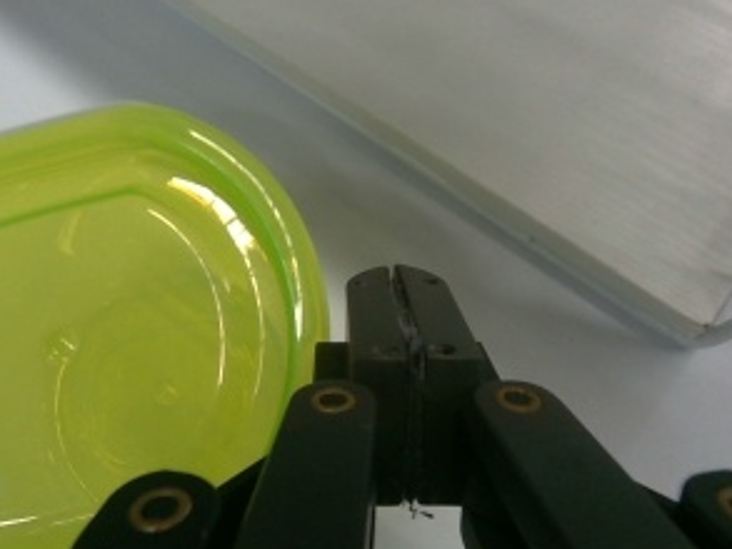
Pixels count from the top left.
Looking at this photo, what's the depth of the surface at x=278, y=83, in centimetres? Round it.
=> The depth is 20cm.
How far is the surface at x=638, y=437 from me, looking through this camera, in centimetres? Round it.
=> It's roughly 15cm from the lens.
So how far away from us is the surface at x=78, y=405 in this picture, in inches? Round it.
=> I'd estimate 6in.
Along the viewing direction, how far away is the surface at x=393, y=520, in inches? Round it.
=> Depth: 6in.
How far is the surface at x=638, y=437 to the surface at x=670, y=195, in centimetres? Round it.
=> Approximately 7cm.
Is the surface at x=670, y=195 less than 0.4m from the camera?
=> yes
